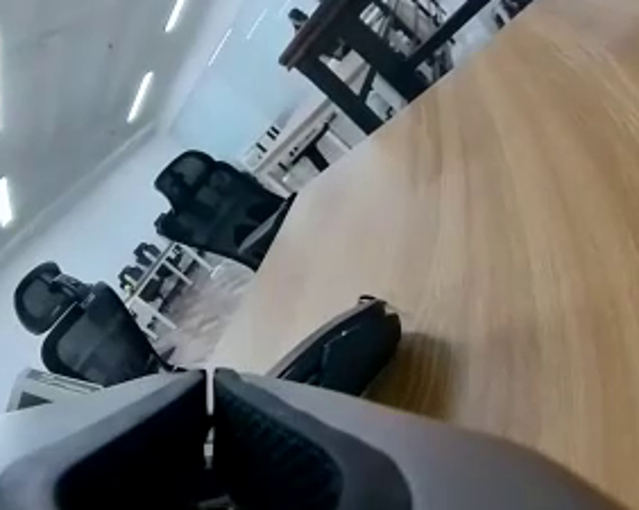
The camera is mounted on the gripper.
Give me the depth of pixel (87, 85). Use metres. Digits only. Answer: 3.809
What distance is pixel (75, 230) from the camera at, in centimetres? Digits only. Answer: 431.5
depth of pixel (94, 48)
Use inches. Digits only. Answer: 132.7
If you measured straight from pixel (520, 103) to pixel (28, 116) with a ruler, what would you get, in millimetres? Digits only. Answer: 4936
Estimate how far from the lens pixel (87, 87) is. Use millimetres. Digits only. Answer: 3848
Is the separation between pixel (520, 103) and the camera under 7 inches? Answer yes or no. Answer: no
